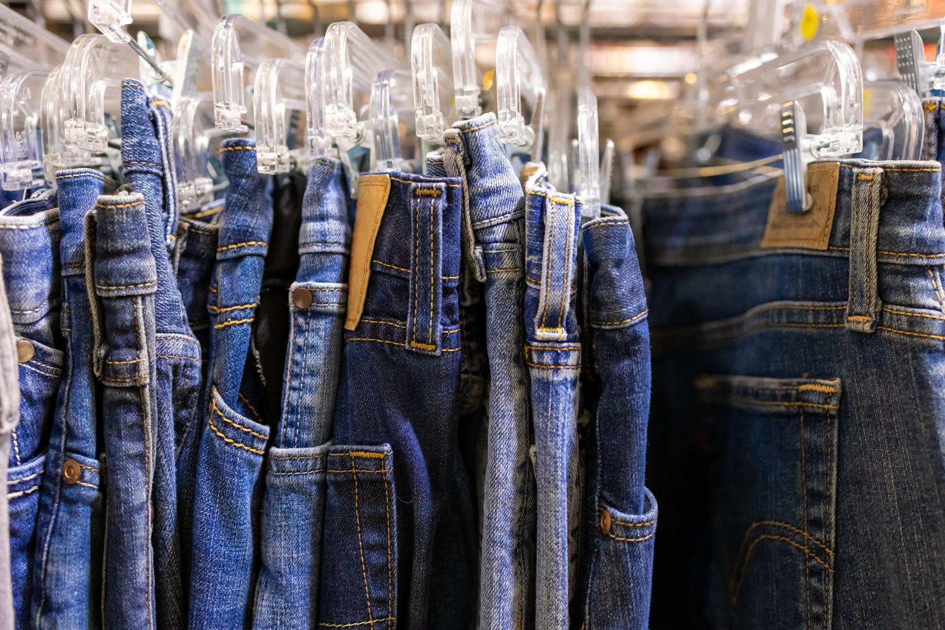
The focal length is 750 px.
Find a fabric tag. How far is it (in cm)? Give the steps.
Location: (364, 240)
Endpoints: (351, 329), (377, 174)
Size in the image = √((377 − 351)² + (329 − 174)²) = 157 px
Actual size ≈ 5.1 cm
Depth = focal length × actual size ÷ size in the image = 750 × 5.1 ÷ 157 = 24.4 cm
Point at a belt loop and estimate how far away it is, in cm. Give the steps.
Location: (425, 267)
Endpoints: (424, 352), (427, 184)
Size in the image = √((427 − 424)² + (352 − 184)²) = 168 px
Actual size ≈ 5.3 cm
Depth = focal length × actual size ÷ size in the image = 750 × 5.3 ÷ 168 = 23.7 cm
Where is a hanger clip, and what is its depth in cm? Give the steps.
Location: (794, 158)
Endpoints: (790, 101), (798, 212)
Size in the image = √((798 − 790)² + (212 − 101)²) = 111 px
Actual size ≈ 4.0 cm
Depth = focal length × actual size ÷ size in the image = 750 × 4.0 ÷ 111 = 27.0 cm
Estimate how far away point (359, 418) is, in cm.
24.2
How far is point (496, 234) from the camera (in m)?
0.24
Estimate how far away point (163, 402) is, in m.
0.24
